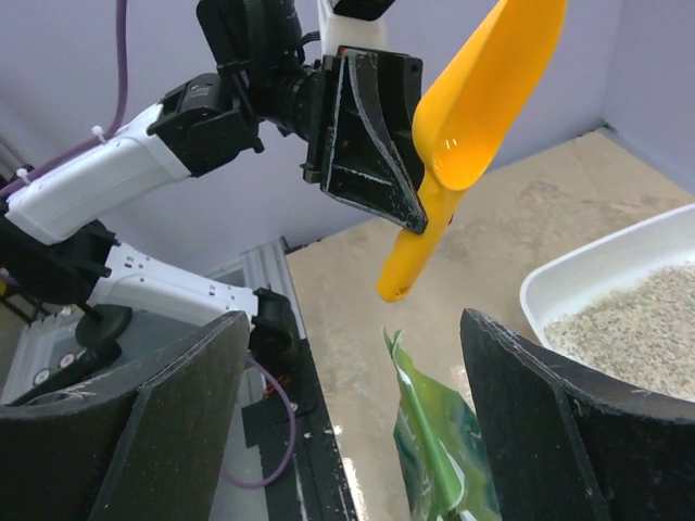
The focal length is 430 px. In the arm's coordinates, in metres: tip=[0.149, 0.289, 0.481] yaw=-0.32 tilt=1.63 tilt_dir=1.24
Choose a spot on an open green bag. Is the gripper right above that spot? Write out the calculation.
Open green bag: pixel (434, 435)
Going straight down, the gripper lands at: (428, 491)
Error right in the image ≈ 0.012 m
Error up in the image ≈ 0.022 m
Image right, in the arm's axes = (cos(yaw), sin(yaw)) = (cos(-0.32), sin(-0.32)) = (0.949, -0.315)
Image up, in the arm's axes = (-sin(yaw), cos(yaw)) = (0.315, 0.949)
Move = error right · image right + error up · image up = 0.012 · (0.949, -0.315) + 0.022 · (0.315, 0.949) = (0.018, 0.017) m
Goal = tip + move = (0.149, 0.289) + (0.018, 0.017) = (0.167, 0.306) m
Distance to move = √(0.018² + 0.017²) = 0.025 m
Lined up (within 0.02 m)? 0.025 ≥ 0.02, so no
